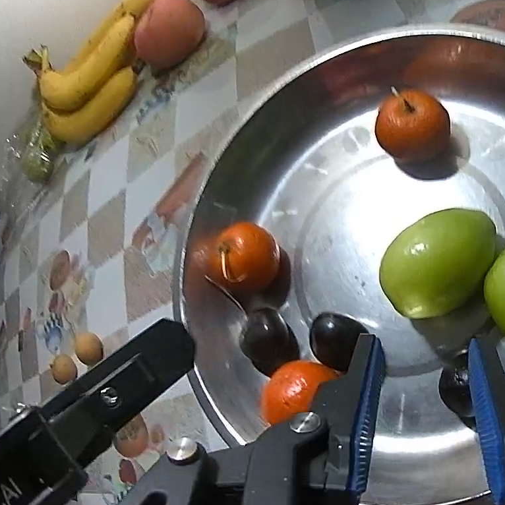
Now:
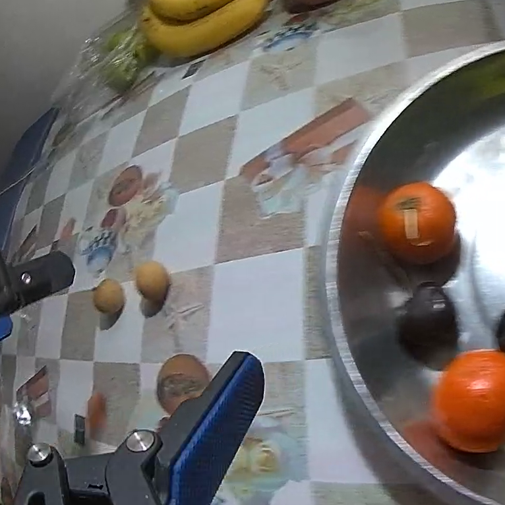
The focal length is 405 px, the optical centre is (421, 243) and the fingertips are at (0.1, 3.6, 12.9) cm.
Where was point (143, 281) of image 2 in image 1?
[79, 351]
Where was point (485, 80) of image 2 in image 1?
[288, 109]
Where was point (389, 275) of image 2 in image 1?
[236, 307]
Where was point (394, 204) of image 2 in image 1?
[217, 249]
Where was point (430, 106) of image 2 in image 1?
[247, 146]
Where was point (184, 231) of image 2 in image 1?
[103, 301]
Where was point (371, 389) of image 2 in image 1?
[222, 409]
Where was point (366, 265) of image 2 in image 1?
[214, 303]
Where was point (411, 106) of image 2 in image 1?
[226, 153]
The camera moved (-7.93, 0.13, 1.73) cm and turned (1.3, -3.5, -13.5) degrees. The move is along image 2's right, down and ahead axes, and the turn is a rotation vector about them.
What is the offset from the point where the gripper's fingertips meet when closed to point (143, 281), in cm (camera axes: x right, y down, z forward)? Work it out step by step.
Match in image 1: (79, 351)
Lens distortion: too large to triangulate
Estimated depth ≈ 21.3 cm
Right of the camera ≈ -17.7 cm
Down from the camera ≈ 2.4 cm
From the fingertips = (right, down, depth) - fingertips = (-17.7, 2.4, 21.3) - (0.1, 3.6, 12.9) = (-17.8, -1.2, 8.4) cm
If I closed now, would that point be between the fingertips? no
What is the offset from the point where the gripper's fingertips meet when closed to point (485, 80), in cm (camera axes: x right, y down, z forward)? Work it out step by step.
Match in image 1: (288, 109)
Lens distortion: too large to triangulate
Estimated depth ≈ 20.2 cm
Right of the camera ≈ 3.4 cm
Down from the camera ≈ -8.7 cm
From the fingertips = (right, down, depth) - fingertips = (3.4, -8.7, 20.2) - (0.1, 3.6, 12.9) = (3.3, -12.3, 7.3) cm
If I closed now, would that point be between the fingertips? no
